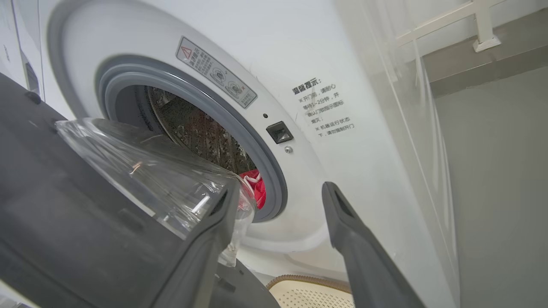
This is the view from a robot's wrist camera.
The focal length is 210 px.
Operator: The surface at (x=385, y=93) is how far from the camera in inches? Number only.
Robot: 6.0
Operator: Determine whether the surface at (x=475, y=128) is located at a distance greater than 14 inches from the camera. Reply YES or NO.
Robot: YES
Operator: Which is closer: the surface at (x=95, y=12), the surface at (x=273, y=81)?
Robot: surface at (x=273, y=81)
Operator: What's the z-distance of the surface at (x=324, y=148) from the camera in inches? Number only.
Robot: 7.2
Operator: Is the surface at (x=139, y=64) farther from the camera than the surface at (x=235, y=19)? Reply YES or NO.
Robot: YES
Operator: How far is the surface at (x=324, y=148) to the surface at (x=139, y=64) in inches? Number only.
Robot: 8.6
